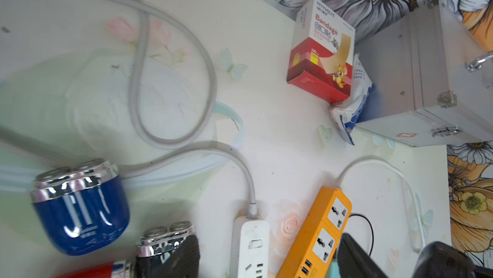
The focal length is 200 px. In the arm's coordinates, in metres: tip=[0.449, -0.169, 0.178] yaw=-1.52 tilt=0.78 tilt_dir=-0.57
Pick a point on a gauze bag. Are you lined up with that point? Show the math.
Gauze bag: at (352, 106)
Going straight down, the gripper lands at: (201, 197)
Offset right in the image ≈ 0.229 m
Offset up in the image ≈ 0.126 m
Image right, in the arm's axes = (cos(yaw), sin(yaw)) = (cos(-1.52), sin(-1.52)) = (0.051, -0.999)
Image up, in the arm's axes = (-sin(yaw), cos(yaw)) = (0.999, 0.051)
Move = offset right × image right + offset up × image up = 0.229 × (0.051, -0.999) + 0.126 × (0.999, 0.051) = (0.138, -0.222) m
New position = tip + move = (0.449, -0.169) + (0.138, -0.222) = (0.587, -0.391) m
Distance to move = √(0.138² + (-0.222)²) = 0.261 m
Lined up (within 0.02 m)? 0.261 ≥ 0.02, so no
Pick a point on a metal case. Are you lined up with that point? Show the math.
Metal case: at (423, 70)
Going straight down, the gripper lands at: (201, 197)
Offset right in the image ≈ 0.284 m
Offset up in the image ≈ 0.164 m
Image right, in the arm's axes = (cos(yaw), sin(yaw)) = (cos(-1.52), sin(-1.52)) = (0.051, -0.999)
Image up, in the arm's axes = (-sin(yaw), cos(yaw)) = (0.999, 0.051)
Move = offset right × image right + offset up × image up = 0.284 × (0.051, -0.999) + 0.164 × (0.999, 0.051) = (0.178, -0.275) m
New position = tip + move = (0.449, -0.169) + (0.178, -0.275) = (0.627, -0.444) m
Distance to move = √(0.178² + (-0.275)²) = 0.328 m
Lined up (within 0.02 m)? 0.328 ≥ 0.02, so no
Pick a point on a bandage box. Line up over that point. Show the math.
Bandage box: at (321, 51)
Going straight down, the gripper lands at: (201, 197)
Offset right in the image ≈ 0.169 m
Offset up in the image ≈ 0.204 m
Image right, in the arm's axes = (cos(yaw), sin(yaw)) = (cos(-1.52), sin(-1.52)) = (0.051, -0.999)
Image up, in the arm's axes = (-sin(yaw), cos(yaw)) = (0.999, 0.051)
Move = offset right × image right + offset up × image up = 0.169 × (0.051, -0.999) + 0.204 × (0.999, 0.051) = (0.212, -0.158) m
New position = tip + move = (0.449, -0.169) + (0.212, -0.158) = (0.661, -0.327) m
Distance to move = √(0.212² + (-0.158)²) = 0.264 m
Already lined up (within 0.02 m)? 0.264 ≥ 0.02, so no
